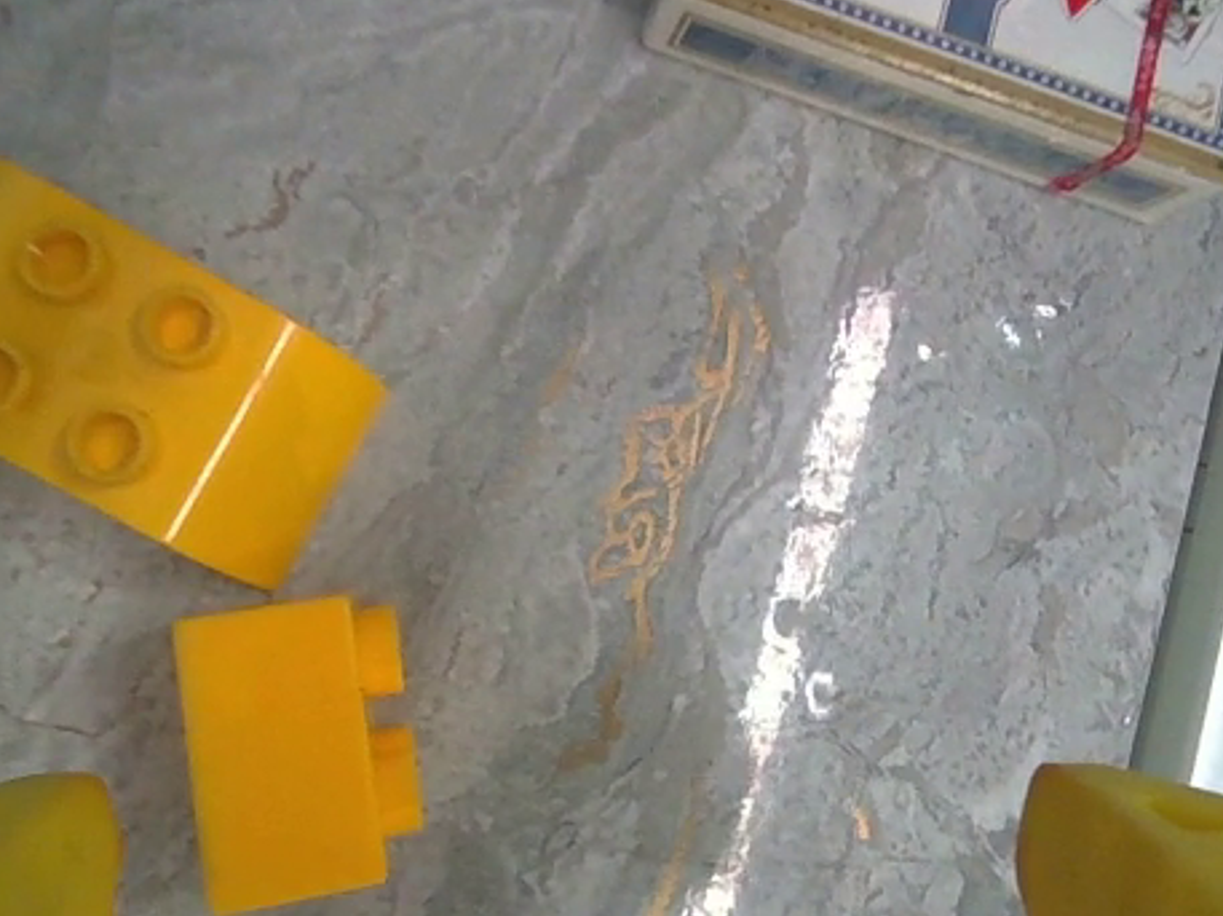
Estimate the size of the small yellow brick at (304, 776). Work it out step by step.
Real span: about 3.2 cm
Endpoints: (280, 602), (322, 896)
Span in pixels = sqrt((322 - 280)^2 + (896 - 602)^2) = 297 px
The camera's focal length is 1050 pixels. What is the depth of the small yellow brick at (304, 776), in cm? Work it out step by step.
Depth = focal length * real span / span in pixels = 1050 * 3.2 / 297 = 11.3 cm
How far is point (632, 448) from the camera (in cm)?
15.4
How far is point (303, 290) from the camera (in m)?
0.150
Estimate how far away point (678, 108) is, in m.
0.161
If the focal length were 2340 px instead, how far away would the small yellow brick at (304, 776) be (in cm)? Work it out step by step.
Depth = focal length * real span / span in pixels = 2340 * 3.2 / 297 = 25.2 cm
